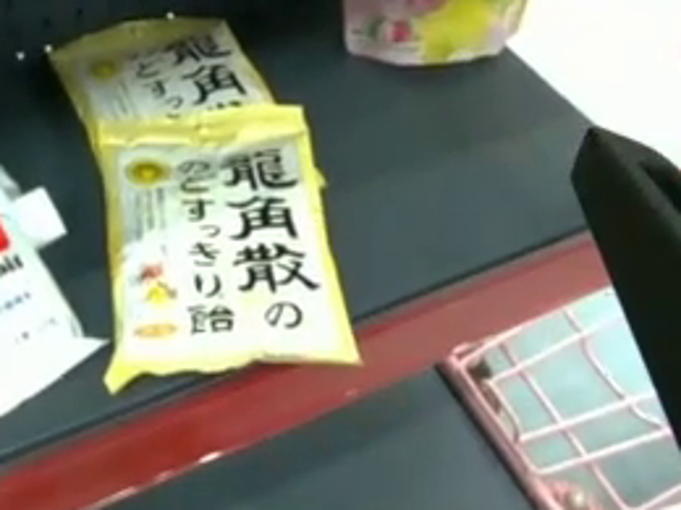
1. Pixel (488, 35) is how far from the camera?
It's roughly 65.2 centimetres from the lens.
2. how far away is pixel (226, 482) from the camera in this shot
It's 86.5 centimetres away.
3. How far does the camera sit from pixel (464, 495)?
Pixel (464, 495) sits about 90.0 centimetres away.
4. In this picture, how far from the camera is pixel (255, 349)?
That's 45.1 centimetres.
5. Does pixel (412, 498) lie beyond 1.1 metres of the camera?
No
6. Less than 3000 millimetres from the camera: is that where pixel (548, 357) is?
Yes
